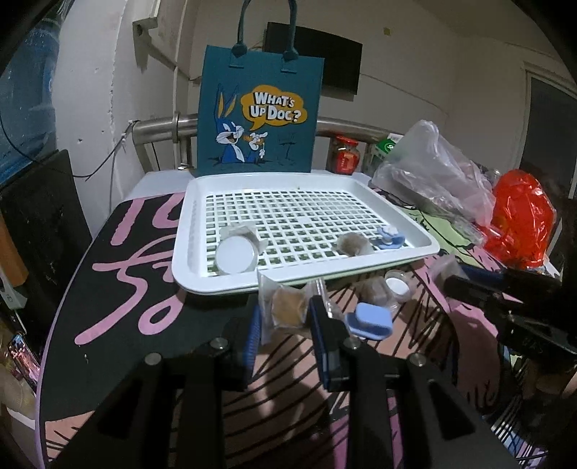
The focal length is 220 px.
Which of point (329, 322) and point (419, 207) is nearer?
point (329, 322)

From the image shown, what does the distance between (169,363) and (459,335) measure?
0.256 metres

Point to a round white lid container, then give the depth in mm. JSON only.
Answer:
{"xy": [236, 254], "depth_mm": 192}

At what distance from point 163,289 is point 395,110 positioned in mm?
2210

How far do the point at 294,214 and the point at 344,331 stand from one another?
0.240 meters

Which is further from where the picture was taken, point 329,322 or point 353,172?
point 353,172

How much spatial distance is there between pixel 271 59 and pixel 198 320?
1.583ft

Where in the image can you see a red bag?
(519, 220)

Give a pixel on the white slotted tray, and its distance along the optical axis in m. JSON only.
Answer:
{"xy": [361, 269], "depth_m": 0.195}

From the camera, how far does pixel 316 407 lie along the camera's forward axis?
11.9 centimetres

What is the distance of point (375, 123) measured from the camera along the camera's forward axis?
164.4 centimetres

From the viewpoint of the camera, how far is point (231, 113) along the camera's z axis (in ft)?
1.263

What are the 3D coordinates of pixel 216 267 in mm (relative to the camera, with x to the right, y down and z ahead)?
(-67, 23, 206)

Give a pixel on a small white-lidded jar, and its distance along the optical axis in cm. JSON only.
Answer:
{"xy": [397, 287], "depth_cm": 21.2}

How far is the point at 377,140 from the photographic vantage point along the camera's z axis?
0.604 m

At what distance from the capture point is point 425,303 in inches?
8.14

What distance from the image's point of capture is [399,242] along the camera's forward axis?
0.264m

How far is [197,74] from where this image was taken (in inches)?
42.41

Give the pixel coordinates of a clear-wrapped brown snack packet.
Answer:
(287, 307)

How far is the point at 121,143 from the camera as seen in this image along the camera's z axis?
332 mm

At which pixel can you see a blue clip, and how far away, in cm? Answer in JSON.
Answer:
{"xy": [390, 238], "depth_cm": 26.0}

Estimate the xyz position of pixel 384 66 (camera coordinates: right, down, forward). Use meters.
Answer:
(0.859, -1.538, 1.316)

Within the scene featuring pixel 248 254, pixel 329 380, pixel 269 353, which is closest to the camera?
pixel 329 380
